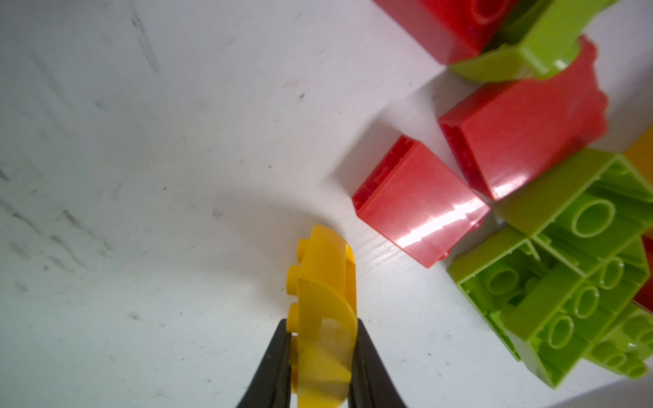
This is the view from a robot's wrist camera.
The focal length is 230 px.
The red studded plastic brick at (413, 200) has a width of 4.0 cm.
The direct distance between the curved yellow lego at (323, 322) and the red studded plastic brick at (413, 200) works out to 4.9 cm.
